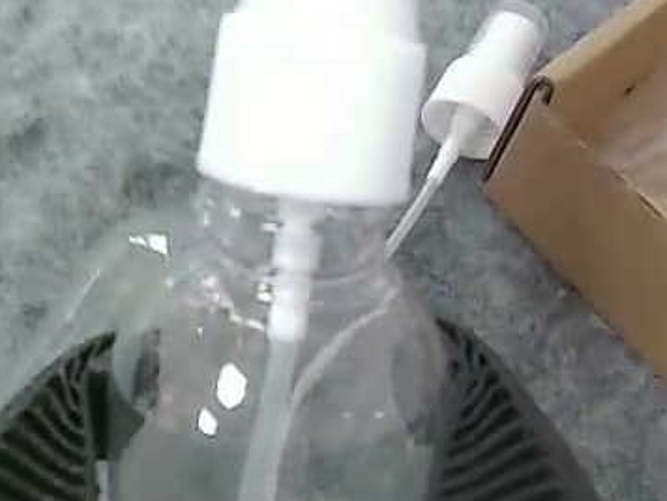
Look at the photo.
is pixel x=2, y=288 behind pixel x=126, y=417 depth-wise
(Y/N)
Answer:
Y
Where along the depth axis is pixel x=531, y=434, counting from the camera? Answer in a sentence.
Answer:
Its depth is about 4.0 in.
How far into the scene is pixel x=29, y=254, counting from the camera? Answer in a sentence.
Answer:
It's roughly 8.3 in from the lens.
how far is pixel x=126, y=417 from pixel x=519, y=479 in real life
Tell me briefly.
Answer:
Around 2.0 in.
